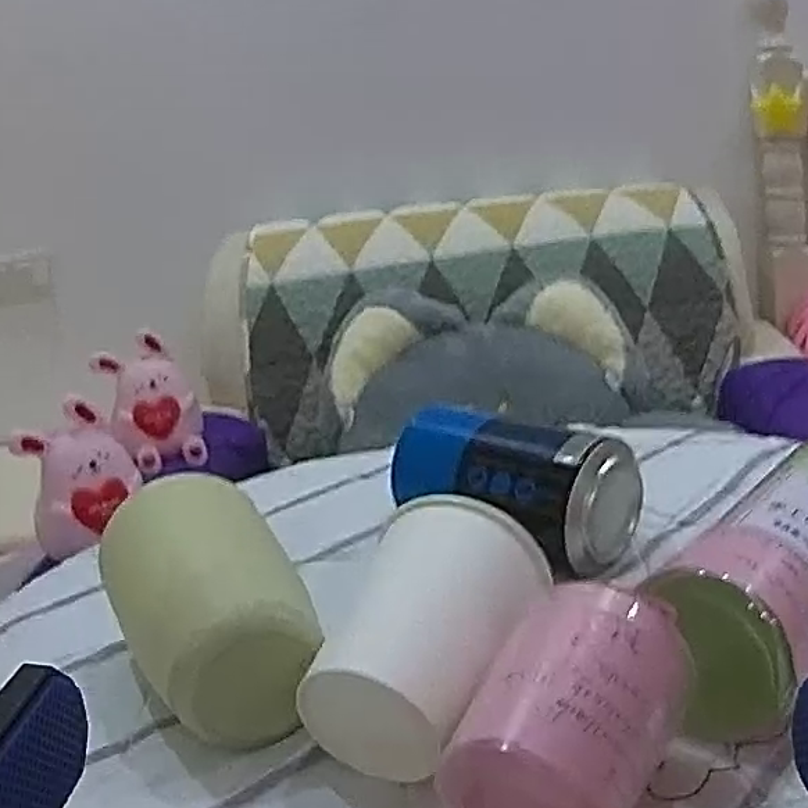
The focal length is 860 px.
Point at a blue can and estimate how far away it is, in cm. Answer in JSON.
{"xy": [524, 476], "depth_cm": 37.6}
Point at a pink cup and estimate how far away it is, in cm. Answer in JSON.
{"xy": [572, 740], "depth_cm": 21.2}
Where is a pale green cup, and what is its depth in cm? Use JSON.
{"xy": [211, 608], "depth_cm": 28.2}
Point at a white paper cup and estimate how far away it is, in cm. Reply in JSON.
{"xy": [413, 636], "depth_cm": 26.6}
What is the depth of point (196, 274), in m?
1.310
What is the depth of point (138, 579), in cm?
30.8
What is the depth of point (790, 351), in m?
1.090
